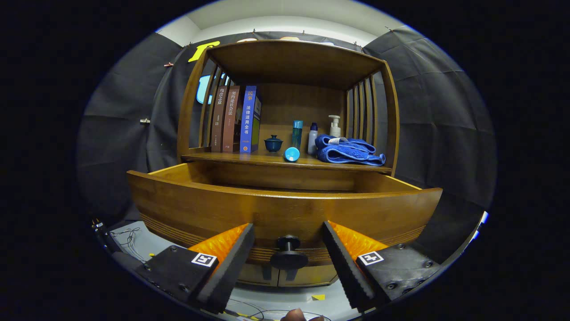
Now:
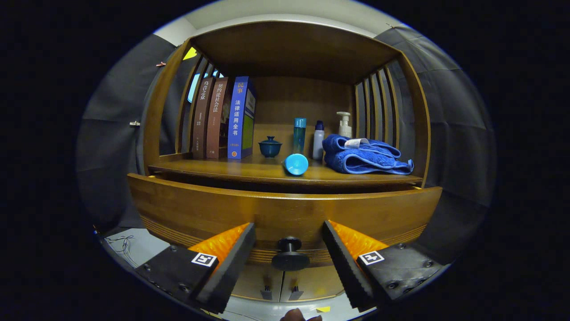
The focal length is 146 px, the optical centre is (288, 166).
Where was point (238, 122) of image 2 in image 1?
[248, 124]
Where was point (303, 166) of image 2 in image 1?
[296, 155]
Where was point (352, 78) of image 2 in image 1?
[344, 85]
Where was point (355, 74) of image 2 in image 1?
[346, 81]
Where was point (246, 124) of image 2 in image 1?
[255, 125]
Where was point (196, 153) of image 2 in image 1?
[214, 147]
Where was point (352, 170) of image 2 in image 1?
[332, 161]
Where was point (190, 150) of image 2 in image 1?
[209, 144]
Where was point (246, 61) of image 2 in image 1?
[254, 71]
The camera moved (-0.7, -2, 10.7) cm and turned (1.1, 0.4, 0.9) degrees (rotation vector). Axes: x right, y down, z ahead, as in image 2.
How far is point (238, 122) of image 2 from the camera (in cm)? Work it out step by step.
Same point in image 1: (248, 124)
Lens distortion: too large to triangulate
Depth ≈ 34.6 cm
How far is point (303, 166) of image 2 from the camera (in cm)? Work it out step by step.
Same point in image 1: (296, 155)
Lens distortion: small
Corrected for the turn = (296, 155) rotated by (-1.1, -0.4, -0.9) degrees = (295, 158)
Parallax in x = 295 - 303 = -8 px, too small to triangulate
Depth ≈ 21.8 cm
